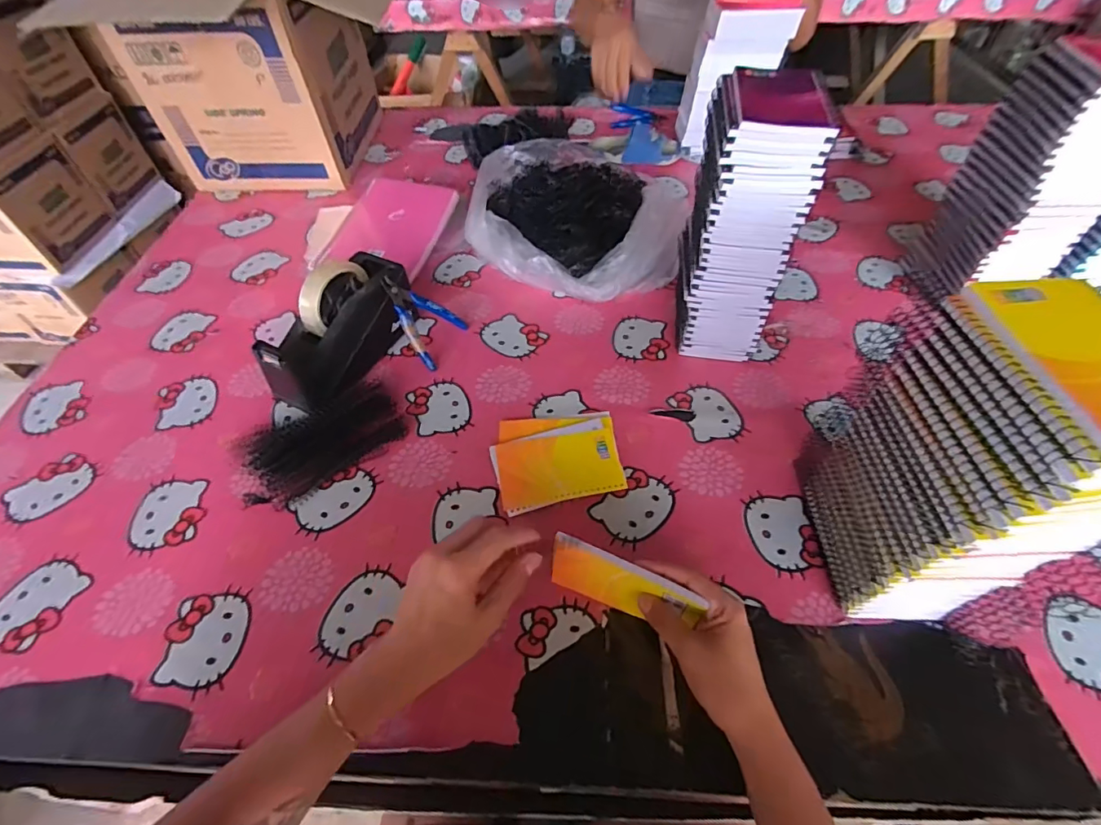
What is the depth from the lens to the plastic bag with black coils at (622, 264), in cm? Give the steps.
Edges: (465, 219), (688, 219)
Actual span across the line of sight ≈ 34.8 cm
Span in the image = 688 − 465 = 223 px
Focal length ≈ 500 px
Depth = focal length × actual span / span in the image = 500 × 34.8 / 223 = 78.0 cm
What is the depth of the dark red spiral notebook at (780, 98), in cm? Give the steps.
Edges: (737, 93), (837, 111)
Actual span across the line of sight ≈ 9.4 cm
Span in the image = √((837 − 737)² + (111 − 93)²) = 102 px
Depth = focal length × actual span / span in the image = 500 × 9.4 / 102 = 46.1 cm
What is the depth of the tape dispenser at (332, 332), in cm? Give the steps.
Edges: (391, 261), (278, 400)
Actual span across the line of sight ≈ 22.0 cm
Span in the image = √((391 − 278)² + (400 − 261)²) = 179 px
Depth = focal length × actual span / span in the image = 500 × 22.0 / 179 = 61.5 cm
